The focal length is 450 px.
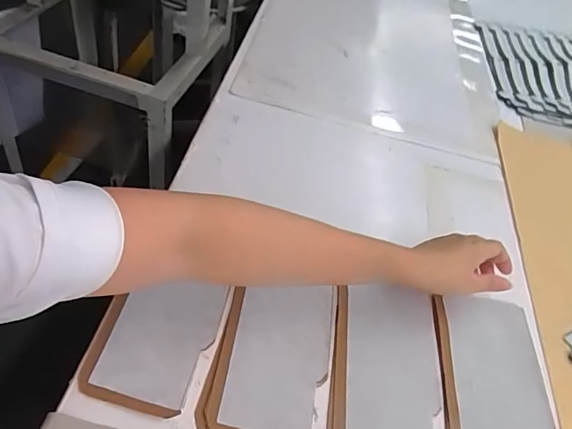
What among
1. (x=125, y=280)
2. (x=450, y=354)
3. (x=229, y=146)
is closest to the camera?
(x=125, y=280)

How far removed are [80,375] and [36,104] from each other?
0.817 metres

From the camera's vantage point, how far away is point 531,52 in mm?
1020

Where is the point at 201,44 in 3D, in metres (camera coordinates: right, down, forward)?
(-0.189, -0.366, 1.014)

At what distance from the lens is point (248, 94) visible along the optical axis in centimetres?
73.1

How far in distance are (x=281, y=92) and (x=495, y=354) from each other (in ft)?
1.612

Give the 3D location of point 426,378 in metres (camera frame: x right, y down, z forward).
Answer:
(0.136, 0.163, 0.442)

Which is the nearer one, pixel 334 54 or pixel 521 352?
pixel 521 352

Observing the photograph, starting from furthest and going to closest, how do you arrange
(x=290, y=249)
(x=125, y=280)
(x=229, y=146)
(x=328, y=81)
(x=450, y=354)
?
(x=328, y=81)
(x=229, y=146)
(x=450, y=354)
(x=290, y=249)
(x=125, y=280)

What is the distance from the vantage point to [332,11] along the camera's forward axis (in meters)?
1.077

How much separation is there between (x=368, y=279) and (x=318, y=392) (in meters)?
0.119

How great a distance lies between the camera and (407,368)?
0.446m

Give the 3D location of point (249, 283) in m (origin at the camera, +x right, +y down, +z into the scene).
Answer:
(-0.035, 0.064, 0.404)

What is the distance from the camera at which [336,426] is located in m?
0.396

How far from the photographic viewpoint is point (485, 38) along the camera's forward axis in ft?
3.488

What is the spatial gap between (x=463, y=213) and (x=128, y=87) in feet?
2.112

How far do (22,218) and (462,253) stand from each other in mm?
392

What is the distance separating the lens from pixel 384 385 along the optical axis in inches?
17.02

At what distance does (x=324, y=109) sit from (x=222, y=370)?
18.91 inches

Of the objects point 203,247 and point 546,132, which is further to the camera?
point 546,132

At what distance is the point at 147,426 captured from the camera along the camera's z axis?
1.174 feet

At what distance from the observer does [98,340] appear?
394 millimetres
